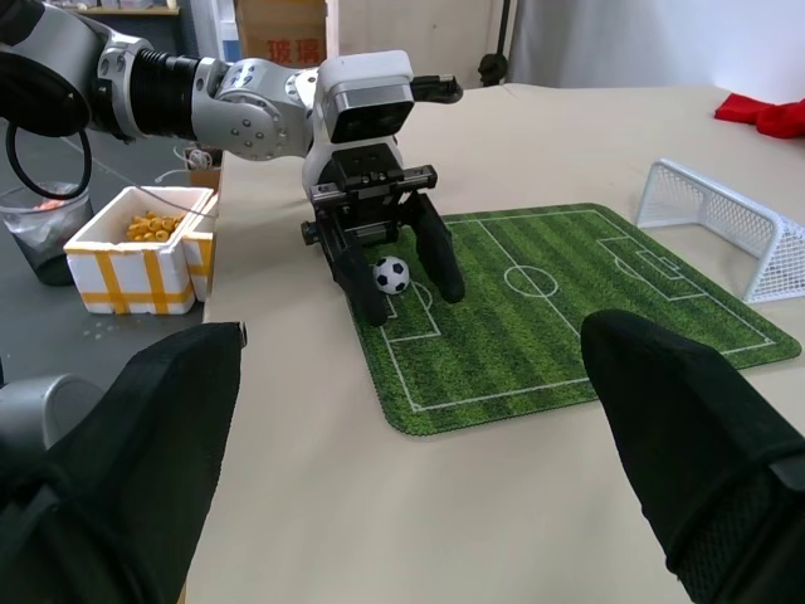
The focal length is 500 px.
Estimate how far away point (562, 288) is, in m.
0.313
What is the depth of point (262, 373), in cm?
24.7
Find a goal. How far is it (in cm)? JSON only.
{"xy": [672, 200], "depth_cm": 42.9}
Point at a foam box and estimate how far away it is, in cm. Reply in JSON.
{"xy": [121, 276], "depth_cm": 147.3}
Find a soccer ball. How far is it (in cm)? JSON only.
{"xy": [390, 271], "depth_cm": 29.1}
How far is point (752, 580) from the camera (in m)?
0.061
